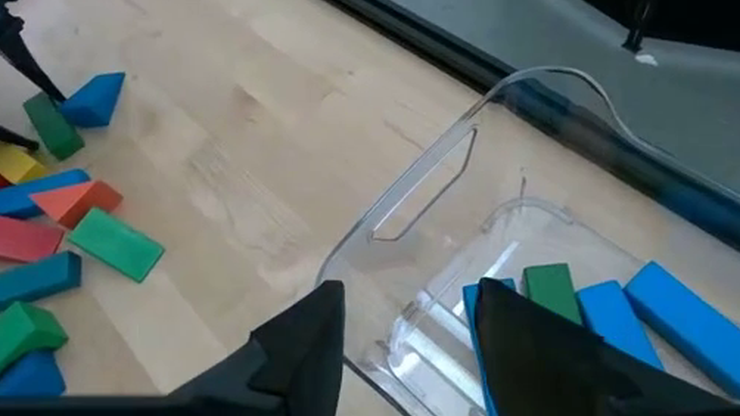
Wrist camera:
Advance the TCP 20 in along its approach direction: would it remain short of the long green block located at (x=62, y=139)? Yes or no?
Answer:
No
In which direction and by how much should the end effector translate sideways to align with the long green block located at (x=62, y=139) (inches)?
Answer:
Left: 10.5 in
